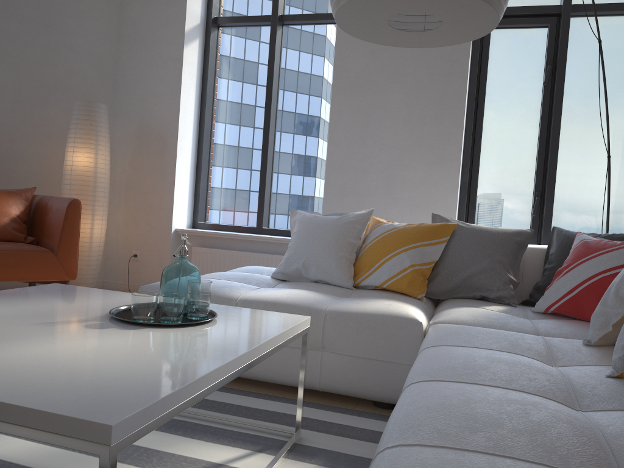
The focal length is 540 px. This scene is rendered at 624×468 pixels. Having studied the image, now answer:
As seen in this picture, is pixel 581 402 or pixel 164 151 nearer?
pixel 581 402

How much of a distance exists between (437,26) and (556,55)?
252 cm

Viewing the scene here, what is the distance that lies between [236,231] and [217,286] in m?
2.22

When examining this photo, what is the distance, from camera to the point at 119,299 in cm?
195

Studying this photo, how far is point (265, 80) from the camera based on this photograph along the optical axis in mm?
4790

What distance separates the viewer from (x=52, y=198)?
12.3 feet

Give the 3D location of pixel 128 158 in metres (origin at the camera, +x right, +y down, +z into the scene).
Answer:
(-1.58, -0.65, 4.66)

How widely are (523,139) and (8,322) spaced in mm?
3797

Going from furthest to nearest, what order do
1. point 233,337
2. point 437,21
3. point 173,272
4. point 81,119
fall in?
point 81,119 > point 437,21 > point 173,272 > point 233,337

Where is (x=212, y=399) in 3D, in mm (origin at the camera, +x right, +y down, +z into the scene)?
(-408, 682, 2227)

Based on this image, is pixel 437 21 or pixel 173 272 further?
pixel 437 21

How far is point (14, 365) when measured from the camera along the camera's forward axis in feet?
3.64

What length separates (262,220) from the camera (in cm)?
468

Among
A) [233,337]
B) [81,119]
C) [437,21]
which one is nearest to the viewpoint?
[233,337]

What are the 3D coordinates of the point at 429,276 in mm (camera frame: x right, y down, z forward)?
(613, 220, 2810)

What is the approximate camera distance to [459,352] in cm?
159

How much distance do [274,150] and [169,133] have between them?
90 centimetres

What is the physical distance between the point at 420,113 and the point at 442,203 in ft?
2.25

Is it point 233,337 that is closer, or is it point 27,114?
point 233,337

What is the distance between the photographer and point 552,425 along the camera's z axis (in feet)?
3.40

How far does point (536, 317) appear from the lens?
2452 millimetres

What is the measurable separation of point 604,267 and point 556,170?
1925 mm

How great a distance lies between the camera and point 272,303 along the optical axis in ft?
7.78
